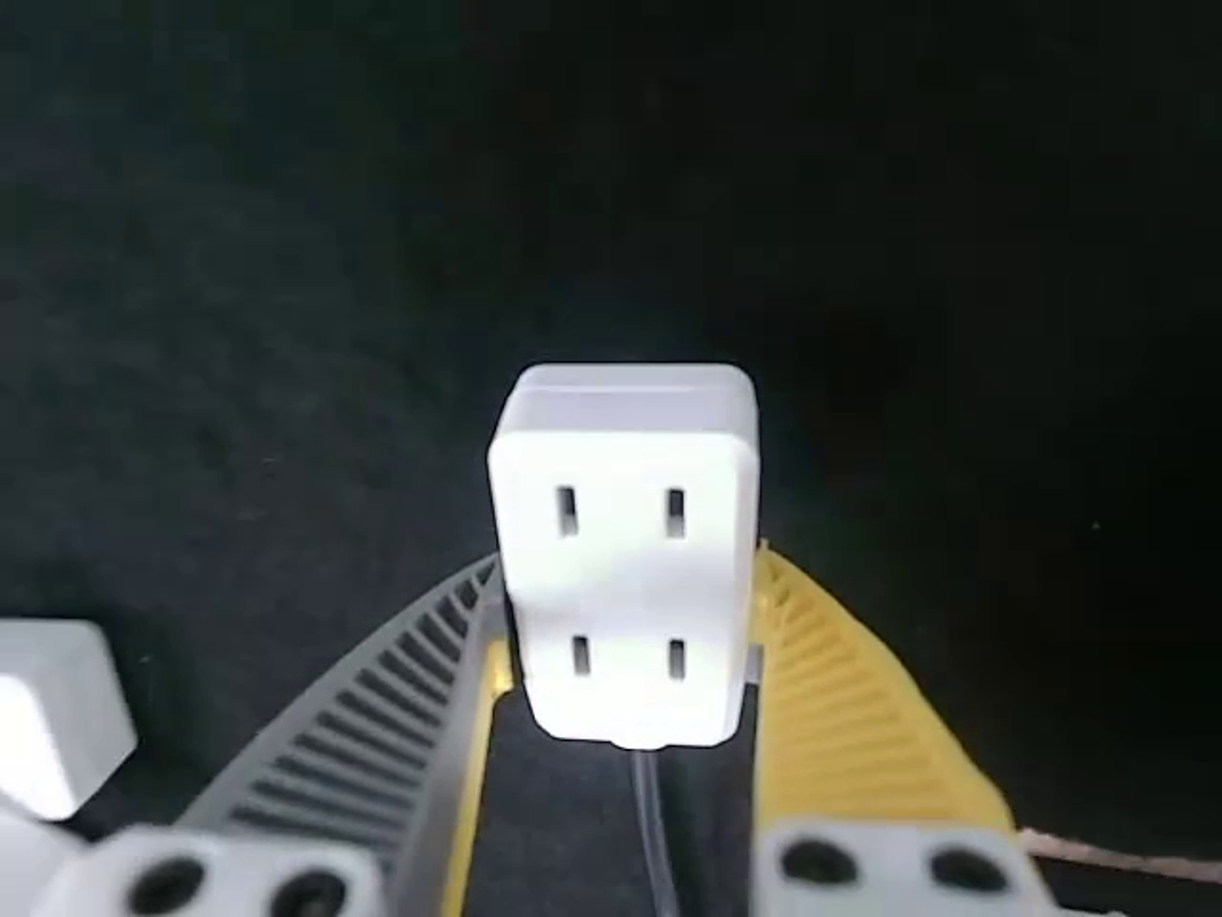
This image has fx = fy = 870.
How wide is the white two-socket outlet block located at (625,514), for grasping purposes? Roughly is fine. About 3 centimeters
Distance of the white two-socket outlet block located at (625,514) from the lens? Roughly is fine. About 11 centimeters
